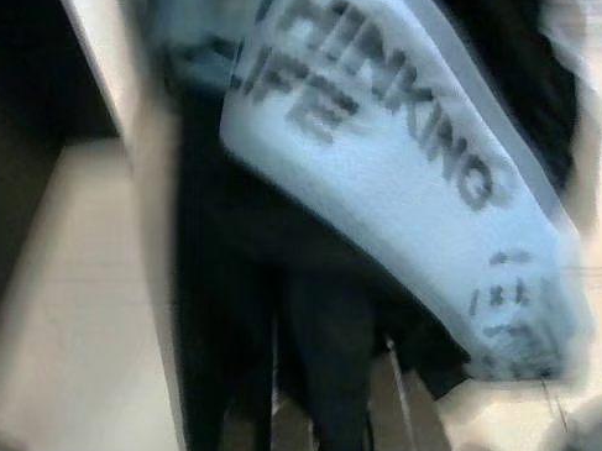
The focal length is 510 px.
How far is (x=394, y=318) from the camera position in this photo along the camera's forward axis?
92mm

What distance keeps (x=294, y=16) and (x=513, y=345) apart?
0.080 m

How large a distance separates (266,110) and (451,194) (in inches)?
1.59

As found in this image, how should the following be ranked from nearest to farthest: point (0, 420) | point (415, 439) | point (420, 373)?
point (415, 439), point (420, 373), point (0, 420)

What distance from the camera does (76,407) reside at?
849mm

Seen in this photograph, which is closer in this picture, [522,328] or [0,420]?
[522,328]

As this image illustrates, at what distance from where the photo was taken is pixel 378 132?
3.28 inches

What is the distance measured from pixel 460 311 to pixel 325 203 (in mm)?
40

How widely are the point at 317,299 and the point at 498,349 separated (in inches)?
2.00

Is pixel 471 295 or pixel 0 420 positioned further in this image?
pixel 0 420

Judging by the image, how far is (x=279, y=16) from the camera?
3.19 inches

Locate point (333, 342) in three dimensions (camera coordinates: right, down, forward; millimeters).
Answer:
(5, 18, 77)

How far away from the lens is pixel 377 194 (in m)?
0.085

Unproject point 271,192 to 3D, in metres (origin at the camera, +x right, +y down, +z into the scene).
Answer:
(-0.005, -0.005, 0.082)

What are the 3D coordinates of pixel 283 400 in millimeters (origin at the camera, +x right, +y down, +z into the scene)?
(-3, 26, 75)

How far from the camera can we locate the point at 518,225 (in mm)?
101

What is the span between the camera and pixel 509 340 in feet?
0.354

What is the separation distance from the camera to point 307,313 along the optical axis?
0.261ft

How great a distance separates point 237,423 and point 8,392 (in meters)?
0.975

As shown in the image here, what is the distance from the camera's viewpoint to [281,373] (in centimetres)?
7.8

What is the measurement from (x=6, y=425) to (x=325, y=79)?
975 mm

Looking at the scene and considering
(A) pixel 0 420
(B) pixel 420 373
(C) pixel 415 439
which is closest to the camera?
(C) pixel 415 439
